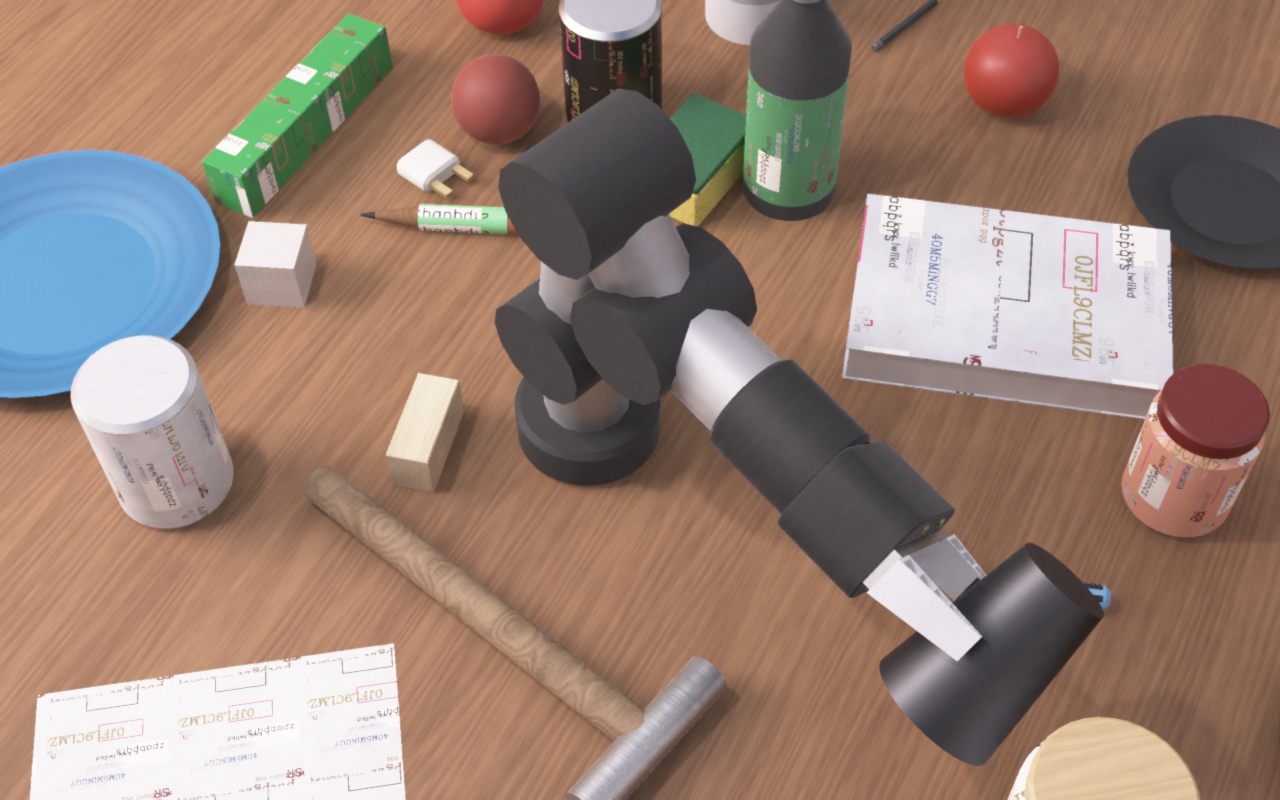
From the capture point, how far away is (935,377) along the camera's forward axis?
1.067 metres

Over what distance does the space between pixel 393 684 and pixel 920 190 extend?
535mm

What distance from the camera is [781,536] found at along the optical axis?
100.8 cm

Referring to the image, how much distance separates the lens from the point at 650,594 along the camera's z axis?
98.4cm

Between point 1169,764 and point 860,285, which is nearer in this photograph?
point 1169,764

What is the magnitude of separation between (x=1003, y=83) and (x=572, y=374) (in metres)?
0.459

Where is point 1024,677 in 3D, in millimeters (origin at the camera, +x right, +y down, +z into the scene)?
(193, 139, 806)

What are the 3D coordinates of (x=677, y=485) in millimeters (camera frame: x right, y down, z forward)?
(24, 55, 1033)

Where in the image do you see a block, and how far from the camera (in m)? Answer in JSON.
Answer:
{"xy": [425, 432], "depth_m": 1.018}

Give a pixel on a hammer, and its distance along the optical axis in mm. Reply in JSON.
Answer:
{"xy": [533, 647], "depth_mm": 935}

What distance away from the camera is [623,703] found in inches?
35.95

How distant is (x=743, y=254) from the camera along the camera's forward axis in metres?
1.152

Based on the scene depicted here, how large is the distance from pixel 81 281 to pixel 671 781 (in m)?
0.560

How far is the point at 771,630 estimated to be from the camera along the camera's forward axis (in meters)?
0.968

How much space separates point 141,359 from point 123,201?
264mm

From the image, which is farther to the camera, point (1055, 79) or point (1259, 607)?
point (1055, 79)

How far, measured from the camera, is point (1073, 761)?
76.8 centimetres

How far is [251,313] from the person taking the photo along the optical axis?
112.5cm

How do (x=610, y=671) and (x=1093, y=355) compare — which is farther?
(x=1093, y=355)
